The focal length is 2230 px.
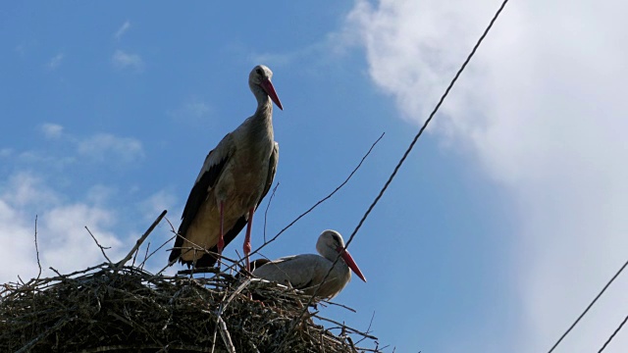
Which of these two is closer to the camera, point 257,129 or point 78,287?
point 78,287

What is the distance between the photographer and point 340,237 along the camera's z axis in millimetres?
18562

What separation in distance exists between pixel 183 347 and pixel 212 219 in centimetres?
663

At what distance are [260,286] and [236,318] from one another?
0.82 metres

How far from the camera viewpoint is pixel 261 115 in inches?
701

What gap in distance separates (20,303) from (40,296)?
0.52 ft

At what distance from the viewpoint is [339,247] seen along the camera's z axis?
60.5ft

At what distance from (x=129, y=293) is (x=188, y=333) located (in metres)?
0.39

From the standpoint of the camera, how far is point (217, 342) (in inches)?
456

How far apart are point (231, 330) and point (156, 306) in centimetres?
45

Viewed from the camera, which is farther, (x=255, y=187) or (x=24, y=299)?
(x=255, y=187)

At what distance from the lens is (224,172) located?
1773 cm

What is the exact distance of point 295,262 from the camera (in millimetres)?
17062

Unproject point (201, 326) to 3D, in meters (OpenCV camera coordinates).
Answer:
(-0.59, 0.78, 11.65)

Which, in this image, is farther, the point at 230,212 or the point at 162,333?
the point at 230,212

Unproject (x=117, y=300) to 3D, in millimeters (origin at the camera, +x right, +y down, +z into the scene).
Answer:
(-1021, 644, 11555)

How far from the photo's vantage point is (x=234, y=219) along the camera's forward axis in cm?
1823

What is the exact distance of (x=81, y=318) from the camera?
1145 centimetres

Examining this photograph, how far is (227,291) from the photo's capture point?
12047 mm

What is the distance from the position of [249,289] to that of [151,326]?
45.9 inches

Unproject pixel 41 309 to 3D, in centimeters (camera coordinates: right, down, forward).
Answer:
(-143, 70, 1166)
